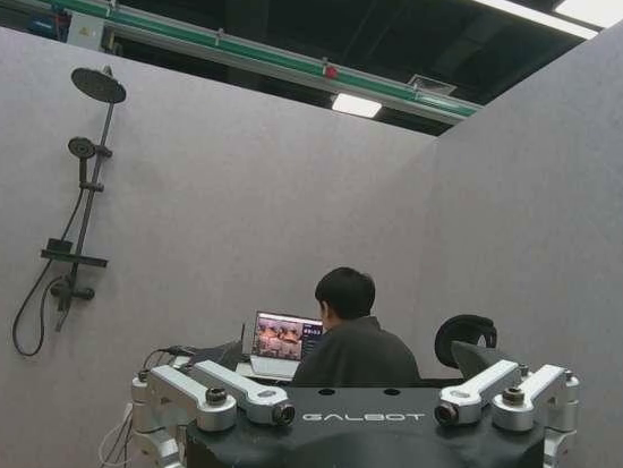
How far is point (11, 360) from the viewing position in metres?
2.137

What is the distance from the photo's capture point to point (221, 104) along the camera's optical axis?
246.5 centimetres

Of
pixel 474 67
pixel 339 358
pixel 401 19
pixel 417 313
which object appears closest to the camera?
pixel 339 358

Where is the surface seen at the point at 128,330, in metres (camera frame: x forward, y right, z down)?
(2.256, -0.925, 0.489)

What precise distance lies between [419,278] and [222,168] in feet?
4.213

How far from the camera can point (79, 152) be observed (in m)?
2.117

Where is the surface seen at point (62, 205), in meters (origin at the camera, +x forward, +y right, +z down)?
(2.254, -1.244, -0.141)

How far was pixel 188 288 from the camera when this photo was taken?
2.335 m

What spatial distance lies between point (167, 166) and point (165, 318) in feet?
2.629

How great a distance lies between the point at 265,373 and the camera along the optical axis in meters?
1.899

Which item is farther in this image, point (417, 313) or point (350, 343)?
point (417, 313)

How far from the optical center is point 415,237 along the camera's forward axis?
8.573ft

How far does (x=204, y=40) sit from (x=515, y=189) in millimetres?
3337

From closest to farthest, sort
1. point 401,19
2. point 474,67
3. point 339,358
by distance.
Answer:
1. point 339,358
2. point 401,19
3. point 474,67

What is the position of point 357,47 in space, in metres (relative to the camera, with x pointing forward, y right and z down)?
(5.257, 0.542, -2.202)

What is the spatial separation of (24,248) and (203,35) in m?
2.719

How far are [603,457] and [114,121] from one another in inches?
98.12

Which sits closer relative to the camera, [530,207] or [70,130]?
[530,207]

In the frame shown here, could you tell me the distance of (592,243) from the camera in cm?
139.4

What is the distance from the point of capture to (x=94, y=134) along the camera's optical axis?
2.318 m

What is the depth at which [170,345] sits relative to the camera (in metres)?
2.285

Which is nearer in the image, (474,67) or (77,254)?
(77,254)

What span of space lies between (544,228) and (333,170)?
1238 mm
